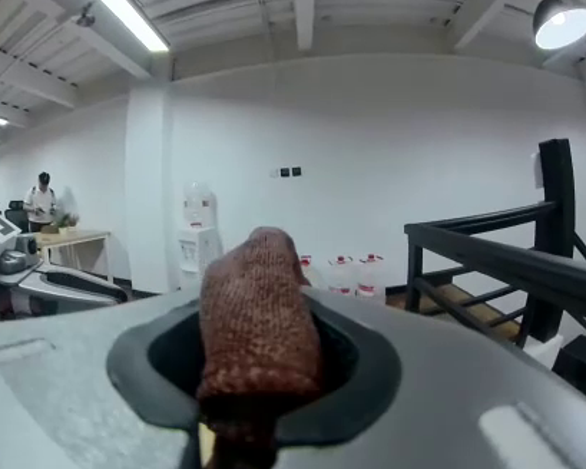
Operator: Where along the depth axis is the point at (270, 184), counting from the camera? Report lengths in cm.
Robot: 202.6 centimeters
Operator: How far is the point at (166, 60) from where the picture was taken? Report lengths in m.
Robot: 1.615 meters
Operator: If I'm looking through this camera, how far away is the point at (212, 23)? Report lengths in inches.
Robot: 53.2 inches
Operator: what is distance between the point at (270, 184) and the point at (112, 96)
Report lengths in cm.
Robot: 237.8 centimeters
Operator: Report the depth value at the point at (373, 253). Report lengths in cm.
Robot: 211.7 centimeters
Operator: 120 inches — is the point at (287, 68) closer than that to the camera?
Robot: Yep
